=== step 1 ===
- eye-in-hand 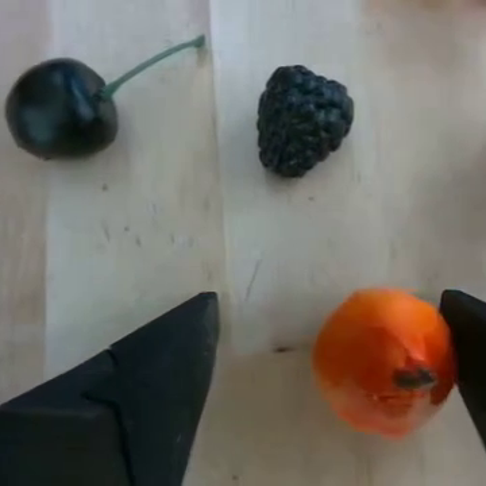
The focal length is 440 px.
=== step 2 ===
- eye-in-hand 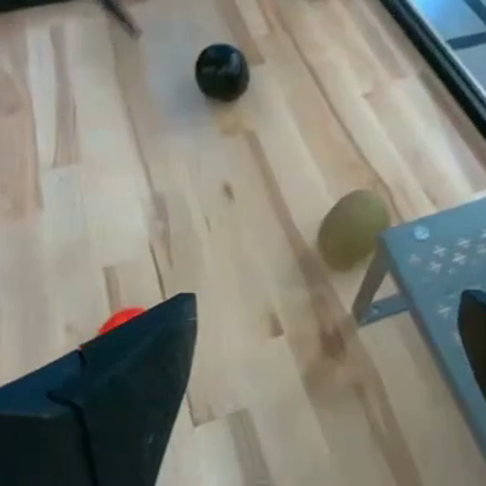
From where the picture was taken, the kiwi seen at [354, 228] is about 36.3 cm away.
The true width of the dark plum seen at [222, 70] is 5.7 cm.
